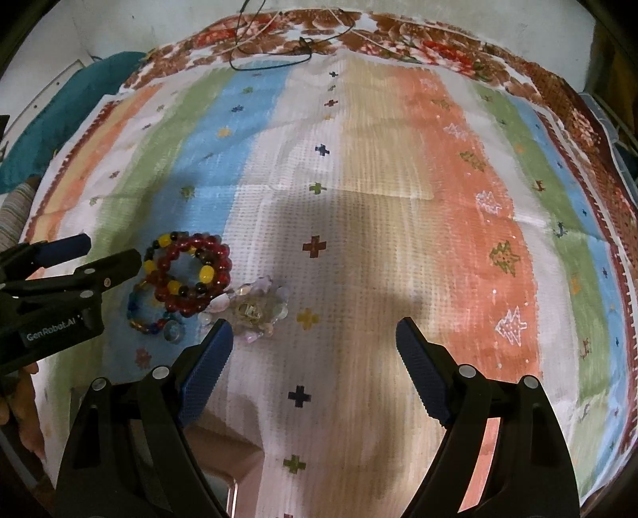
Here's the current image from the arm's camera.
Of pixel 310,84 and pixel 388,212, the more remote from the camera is pixel 310,84.
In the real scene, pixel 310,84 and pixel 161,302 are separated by 37.5 centimeters, point to point.
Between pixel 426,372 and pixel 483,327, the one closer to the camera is pixel 426,372.
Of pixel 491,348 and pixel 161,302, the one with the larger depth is pixel 161,302.
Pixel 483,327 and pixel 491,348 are 2.0 centimeters apart.
